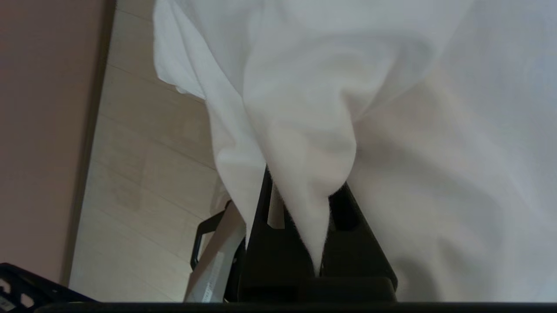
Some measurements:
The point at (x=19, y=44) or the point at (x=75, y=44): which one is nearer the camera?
The point at (x=19, y=44)

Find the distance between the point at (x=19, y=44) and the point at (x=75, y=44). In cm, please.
Approx. 14.8 cm

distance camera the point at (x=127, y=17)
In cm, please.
Approx. 94.1 cm

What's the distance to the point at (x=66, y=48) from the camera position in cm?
Approx. 86.3 cm

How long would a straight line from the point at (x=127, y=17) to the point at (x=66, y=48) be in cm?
Approx. 21.6 cm

